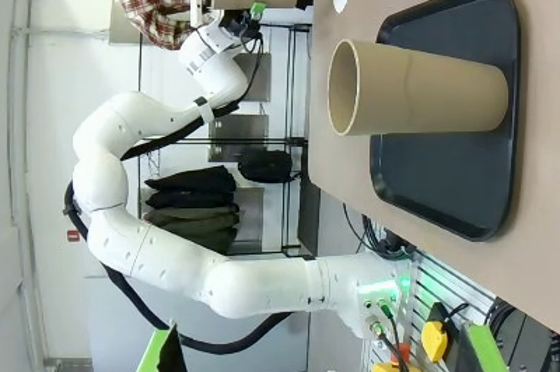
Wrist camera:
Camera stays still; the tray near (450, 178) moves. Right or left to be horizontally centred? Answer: left
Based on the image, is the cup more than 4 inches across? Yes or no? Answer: no
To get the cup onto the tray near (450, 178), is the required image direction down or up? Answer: down
